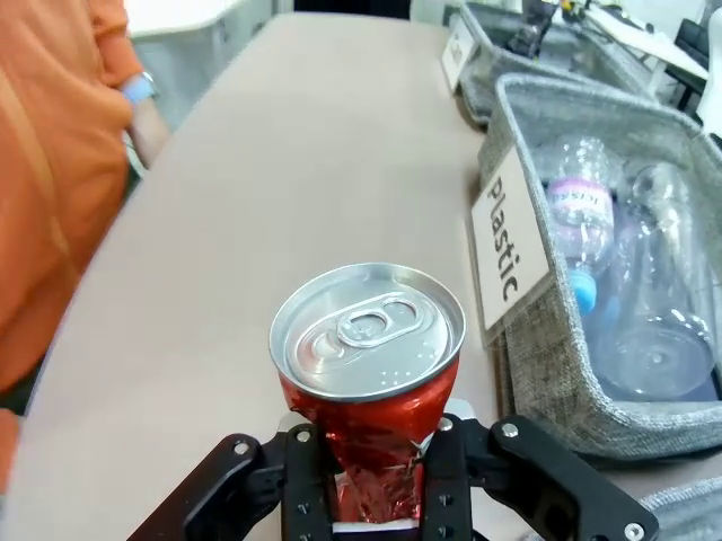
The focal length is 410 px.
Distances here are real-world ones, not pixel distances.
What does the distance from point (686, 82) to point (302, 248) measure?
8.304 feet

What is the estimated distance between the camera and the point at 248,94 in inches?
17.37

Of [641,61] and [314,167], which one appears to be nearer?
[314,167]

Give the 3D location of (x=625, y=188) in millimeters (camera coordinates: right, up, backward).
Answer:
(257, 86, -334)

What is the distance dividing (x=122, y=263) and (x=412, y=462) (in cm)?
27.7

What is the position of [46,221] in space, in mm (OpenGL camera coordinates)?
(-251, 44, -257)

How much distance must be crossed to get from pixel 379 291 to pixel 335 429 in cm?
4.2

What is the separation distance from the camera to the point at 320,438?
10.4 cm

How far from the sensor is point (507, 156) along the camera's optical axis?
0.262 meters

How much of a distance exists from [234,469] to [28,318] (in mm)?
290

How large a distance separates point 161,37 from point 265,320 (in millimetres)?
763

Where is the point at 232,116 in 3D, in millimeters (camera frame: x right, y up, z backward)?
(-140, 175, -409)

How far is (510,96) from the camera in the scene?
0.303 metres

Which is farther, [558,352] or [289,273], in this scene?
[289,273]

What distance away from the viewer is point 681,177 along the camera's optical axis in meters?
0.307

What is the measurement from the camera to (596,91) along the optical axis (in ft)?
0.972

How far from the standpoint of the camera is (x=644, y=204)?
27.2 centimetres

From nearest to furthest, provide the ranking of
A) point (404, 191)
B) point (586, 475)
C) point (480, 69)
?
point (586, 475)
point (404, 191)
point (480, 69)

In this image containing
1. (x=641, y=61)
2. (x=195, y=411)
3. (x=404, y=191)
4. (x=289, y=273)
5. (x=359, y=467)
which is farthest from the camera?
(x=641, y=61)

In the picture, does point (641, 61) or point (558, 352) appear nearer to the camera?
point (558, 352)

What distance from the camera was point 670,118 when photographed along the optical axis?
0.961 feet

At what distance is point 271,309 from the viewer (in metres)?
0.265

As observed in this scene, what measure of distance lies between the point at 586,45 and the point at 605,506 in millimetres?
681
